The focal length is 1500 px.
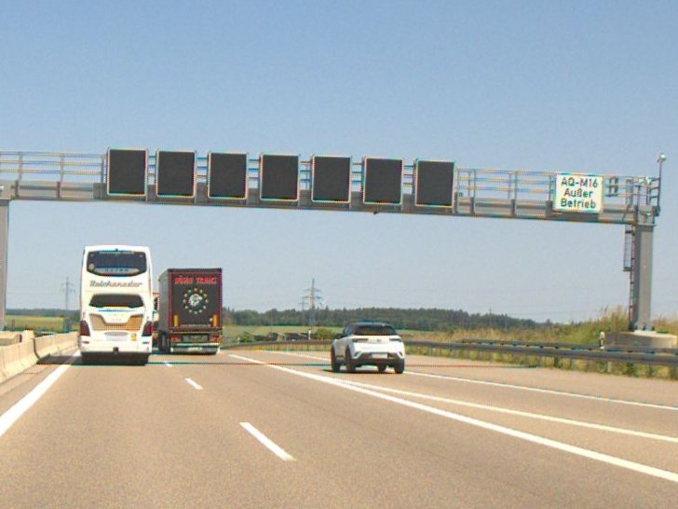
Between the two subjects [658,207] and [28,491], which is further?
[658,207]

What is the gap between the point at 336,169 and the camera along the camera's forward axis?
5471 centimetres

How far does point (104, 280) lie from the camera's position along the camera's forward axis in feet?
165

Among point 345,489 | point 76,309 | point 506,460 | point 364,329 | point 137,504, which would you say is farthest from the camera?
point 76,309

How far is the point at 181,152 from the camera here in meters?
53.8

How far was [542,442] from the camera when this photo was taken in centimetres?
1951

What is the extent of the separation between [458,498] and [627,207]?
4445cm

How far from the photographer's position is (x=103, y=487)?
1362 cm

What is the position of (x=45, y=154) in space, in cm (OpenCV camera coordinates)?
(-1072, -353, 5439)

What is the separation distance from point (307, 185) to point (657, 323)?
46.8 feet

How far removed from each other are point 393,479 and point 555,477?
1.65m

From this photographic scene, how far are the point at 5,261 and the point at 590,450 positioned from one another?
37944 mm

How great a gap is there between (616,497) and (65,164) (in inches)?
1694

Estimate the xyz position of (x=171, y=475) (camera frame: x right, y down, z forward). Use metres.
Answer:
(-1.62, 2.06, 14.57)

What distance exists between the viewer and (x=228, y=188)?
54.2 meters

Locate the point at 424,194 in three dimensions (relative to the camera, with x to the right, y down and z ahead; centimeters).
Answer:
(303, -206, 5516)

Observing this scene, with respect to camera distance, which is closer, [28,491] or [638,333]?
[28,491]

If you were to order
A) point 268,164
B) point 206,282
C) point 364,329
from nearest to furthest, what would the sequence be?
point 364,329 < point 268,164 < point 206,282

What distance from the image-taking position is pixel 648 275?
5659cm

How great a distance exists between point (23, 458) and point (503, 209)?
4106 cm

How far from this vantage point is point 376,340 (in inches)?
1829

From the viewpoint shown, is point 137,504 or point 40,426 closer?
point 137,504

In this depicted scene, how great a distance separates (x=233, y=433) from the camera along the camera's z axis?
2006cm
